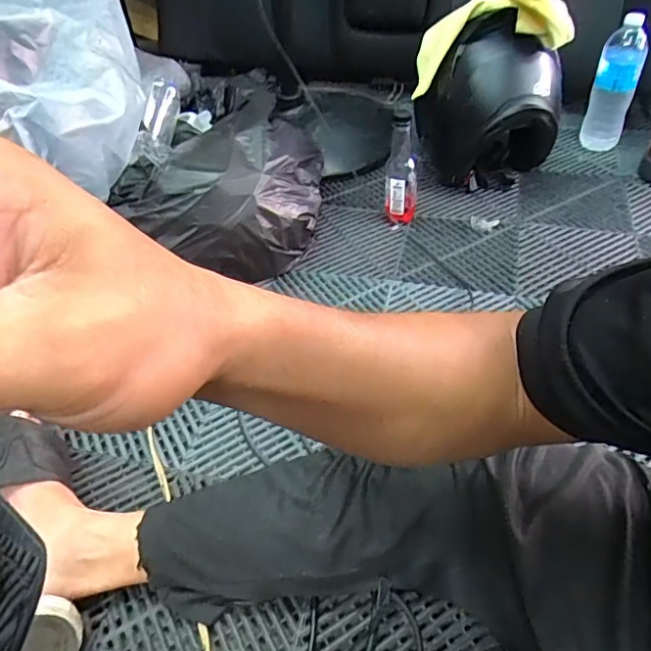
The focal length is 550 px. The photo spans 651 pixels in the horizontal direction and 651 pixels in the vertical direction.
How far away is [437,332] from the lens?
0.979 feet

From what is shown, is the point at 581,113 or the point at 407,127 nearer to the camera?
the point at 407,127

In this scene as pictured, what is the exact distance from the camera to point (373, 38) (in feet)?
3.86

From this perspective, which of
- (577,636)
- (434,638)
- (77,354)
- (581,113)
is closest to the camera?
(77,354)

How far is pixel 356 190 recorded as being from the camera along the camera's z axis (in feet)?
3.46

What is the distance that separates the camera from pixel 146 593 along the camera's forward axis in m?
0.58

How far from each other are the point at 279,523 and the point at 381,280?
0.47 meters

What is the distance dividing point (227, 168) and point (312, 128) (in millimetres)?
384

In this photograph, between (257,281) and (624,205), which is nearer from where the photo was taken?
(257,281)

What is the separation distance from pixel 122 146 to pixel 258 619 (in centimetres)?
70.0

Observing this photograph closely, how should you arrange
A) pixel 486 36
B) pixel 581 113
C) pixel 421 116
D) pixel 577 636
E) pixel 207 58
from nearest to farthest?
pixel 577 636
pixel 486 36
pixel 421 116
pixel 581 113
pixel 207 58

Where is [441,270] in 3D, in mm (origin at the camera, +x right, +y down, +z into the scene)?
(193, -91, 897)

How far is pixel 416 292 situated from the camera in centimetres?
86.4

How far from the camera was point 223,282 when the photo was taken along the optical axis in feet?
0.62

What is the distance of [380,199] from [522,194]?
268 millimetres

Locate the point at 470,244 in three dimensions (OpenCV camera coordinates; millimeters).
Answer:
(251, -141, 936)

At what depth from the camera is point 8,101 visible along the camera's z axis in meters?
0.73

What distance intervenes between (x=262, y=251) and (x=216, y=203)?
0.319 ft

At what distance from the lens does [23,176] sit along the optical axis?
13.6 cm

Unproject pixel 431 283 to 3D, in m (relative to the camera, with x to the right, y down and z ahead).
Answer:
(0.171, -0.068, 0.875)

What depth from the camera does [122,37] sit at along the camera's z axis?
0.84m

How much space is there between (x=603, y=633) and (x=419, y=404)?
0.898 feet

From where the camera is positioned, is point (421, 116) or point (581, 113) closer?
point (421, 116)
